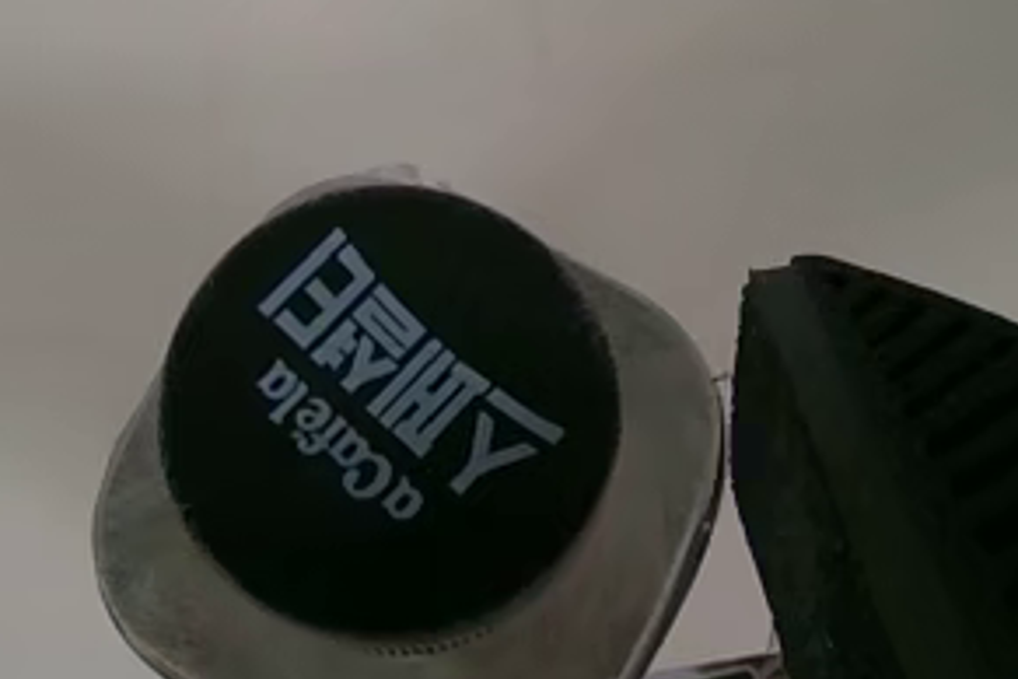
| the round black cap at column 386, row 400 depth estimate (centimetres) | 11.2 |
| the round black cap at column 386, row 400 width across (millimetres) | 37 |
